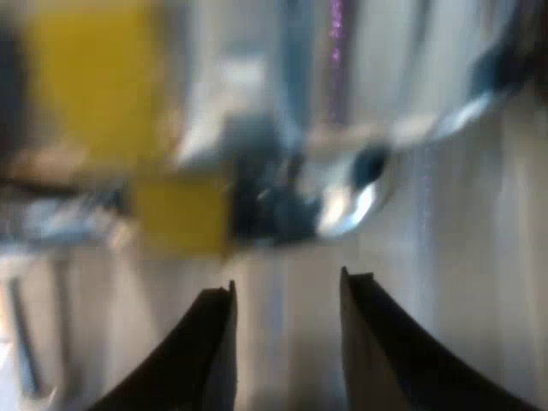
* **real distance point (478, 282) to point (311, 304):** 0.07 metres
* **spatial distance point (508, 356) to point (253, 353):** 0.11 metres
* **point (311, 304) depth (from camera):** 0.24 metres
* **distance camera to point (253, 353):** 0.24 metres
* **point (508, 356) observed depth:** 0.23 metres
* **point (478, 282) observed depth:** 0.23 metres
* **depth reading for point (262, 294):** 0.24 metres
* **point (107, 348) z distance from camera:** 0.26 metres
